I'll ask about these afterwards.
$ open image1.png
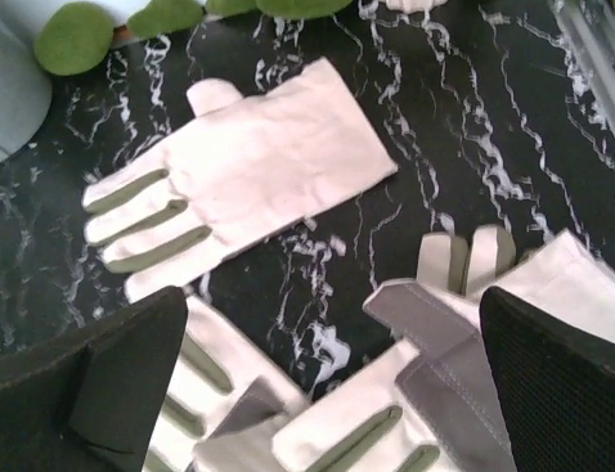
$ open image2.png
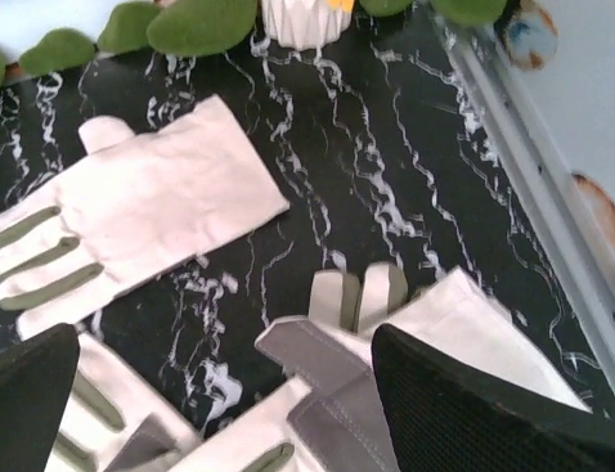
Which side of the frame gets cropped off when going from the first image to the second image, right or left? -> left
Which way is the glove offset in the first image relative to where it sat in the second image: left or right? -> right
